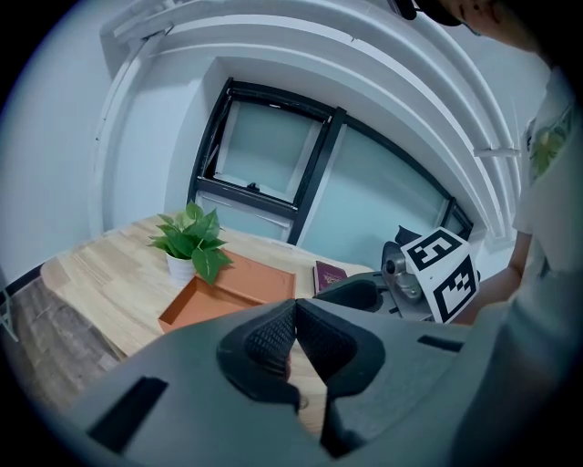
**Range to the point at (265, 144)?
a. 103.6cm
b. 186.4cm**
a. 103.6cm

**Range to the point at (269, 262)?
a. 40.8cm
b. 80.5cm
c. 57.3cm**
c. 57.3cm

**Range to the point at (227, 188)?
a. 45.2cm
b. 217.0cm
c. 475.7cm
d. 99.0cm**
d. 99.0cm

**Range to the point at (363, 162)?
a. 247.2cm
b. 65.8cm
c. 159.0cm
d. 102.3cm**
d. 102.3cm

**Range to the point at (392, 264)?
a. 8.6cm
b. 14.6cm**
b. 14.6cm

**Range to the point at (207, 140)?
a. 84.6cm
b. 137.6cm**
a. 84.6cm

